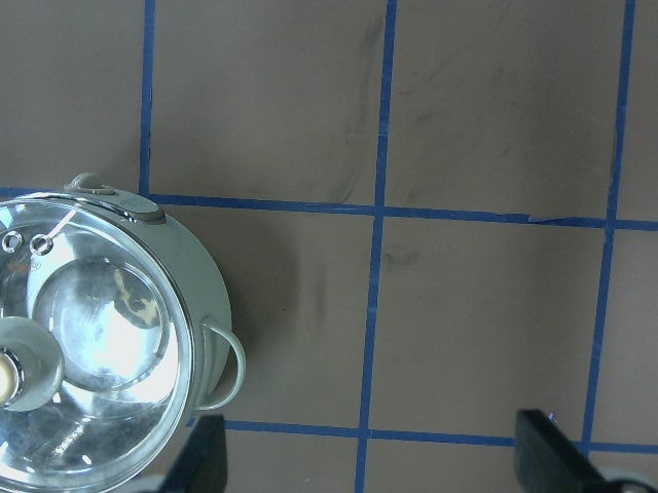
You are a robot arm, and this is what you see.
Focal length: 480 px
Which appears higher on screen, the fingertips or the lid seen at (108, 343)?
The lid seen at (108, 343) is higher in the image.
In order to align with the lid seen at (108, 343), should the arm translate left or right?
From what I can see, left.
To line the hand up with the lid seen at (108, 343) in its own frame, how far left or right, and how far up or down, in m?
It's 0.210 m left and 0.051 m down.
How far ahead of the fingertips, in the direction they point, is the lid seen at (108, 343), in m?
I'd say 0.256 m.
